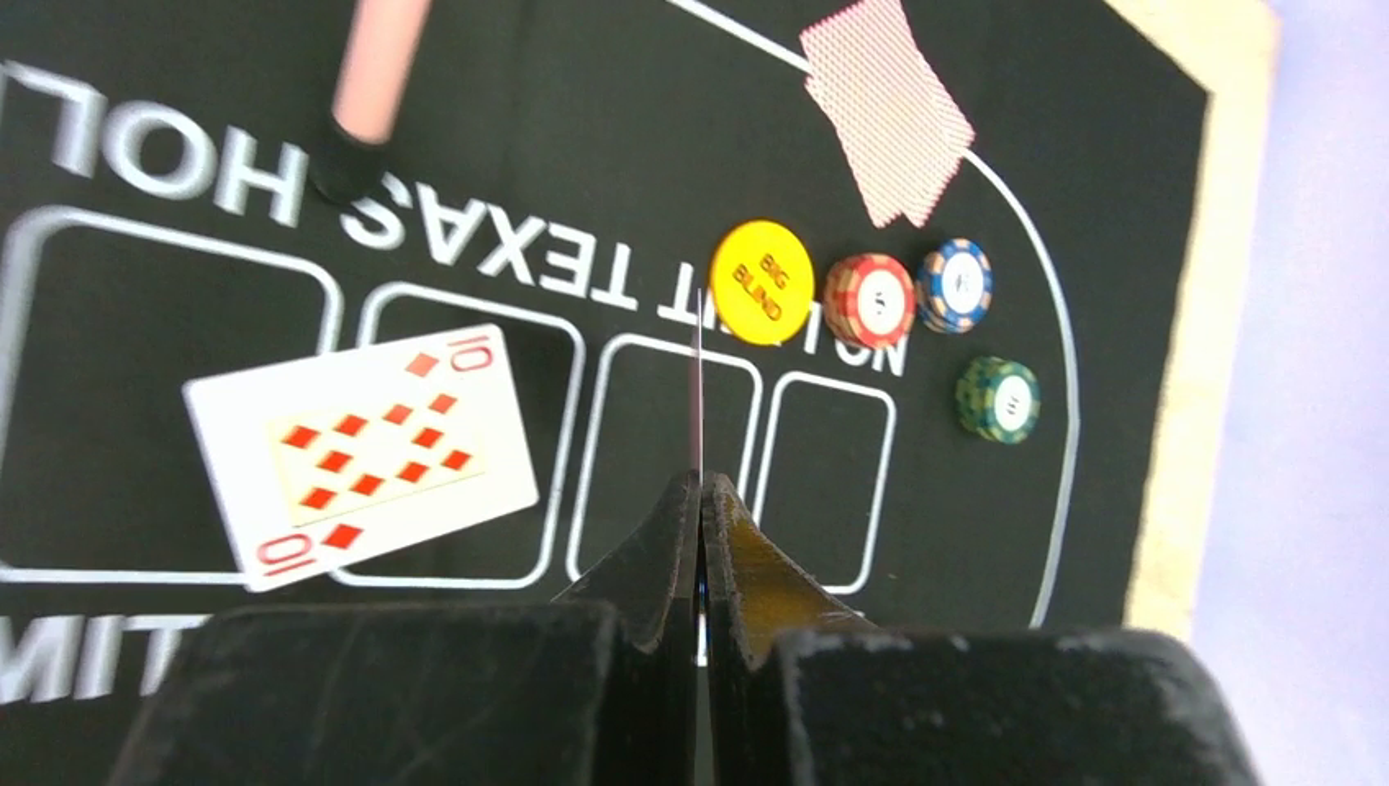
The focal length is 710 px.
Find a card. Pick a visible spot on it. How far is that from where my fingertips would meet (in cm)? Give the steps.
Where the fingertips would meet: at (698, 529), depth: about 14.8 cm
Card: at (359, 441), depth: about 21.5 cm
Ahead = object depth - fingertip depth = 21.5 - 14.8 = 6.7 cm
Right of the fingertips: about -10.4 cm
Down from the fingertips: about -1.4 cm
Distance = sqrt(ahead^2 + right^2 + down^2) = sqrt(6.7^2 + (-10.4)^2 + (-1.4)^2) = 12.5 cm
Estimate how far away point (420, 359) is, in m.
0.222
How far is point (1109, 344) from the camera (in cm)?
42.8
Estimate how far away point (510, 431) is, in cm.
23.9
